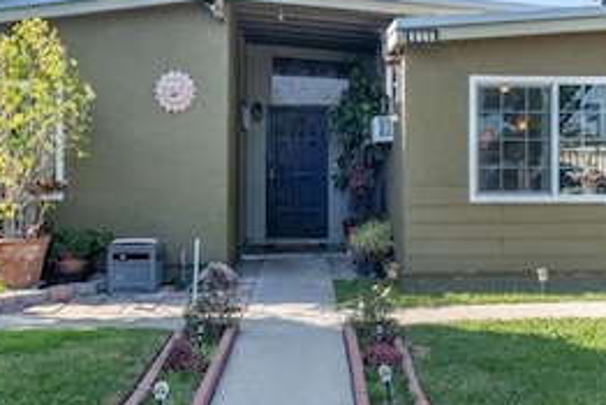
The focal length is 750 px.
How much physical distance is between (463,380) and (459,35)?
13.7ft

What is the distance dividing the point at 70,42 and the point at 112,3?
0.74 metres

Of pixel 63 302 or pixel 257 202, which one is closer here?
pixel 63 302

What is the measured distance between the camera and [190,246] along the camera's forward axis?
916 cm

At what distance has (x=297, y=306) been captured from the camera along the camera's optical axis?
7.54 meters

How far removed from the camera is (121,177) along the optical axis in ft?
29.9

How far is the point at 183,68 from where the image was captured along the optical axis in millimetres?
9056

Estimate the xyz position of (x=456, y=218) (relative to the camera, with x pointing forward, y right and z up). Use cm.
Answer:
(824, 171, -17)

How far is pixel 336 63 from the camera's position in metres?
12.2

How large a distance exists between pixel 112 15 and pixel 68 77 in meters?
1.13

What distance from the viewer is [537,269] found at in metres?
8.28

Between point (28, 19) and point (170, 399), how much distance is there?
5.45 metres

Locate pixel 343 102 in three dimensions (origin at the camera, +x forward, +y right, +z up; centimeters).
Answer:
(1101, 61, 148)

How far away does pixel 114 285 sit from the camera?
8.53m

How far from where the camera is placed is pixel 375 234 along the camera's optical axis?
895cm

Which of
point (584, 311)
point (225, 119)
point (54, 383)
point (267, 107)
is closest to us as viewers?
point (54, 383)

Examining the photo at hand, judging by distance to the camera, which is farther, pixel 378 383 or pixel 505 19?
pixel 505 19

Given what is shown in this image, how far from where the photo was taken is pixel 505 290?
830 cm

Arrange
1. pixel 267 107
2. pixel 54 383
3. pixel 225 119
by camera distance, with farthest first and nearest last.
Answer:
pixel 267 107 → pixel 225 119 → pixel 54 383

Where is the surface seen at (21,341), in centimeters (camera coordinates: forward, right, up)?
(608, -222, -109)

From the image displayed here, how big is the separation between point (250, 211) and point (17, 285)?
460 centimetres

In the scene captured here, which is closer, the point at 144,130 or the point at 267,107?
the point at 144,130

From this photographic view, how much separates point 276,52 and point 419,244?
4997mm
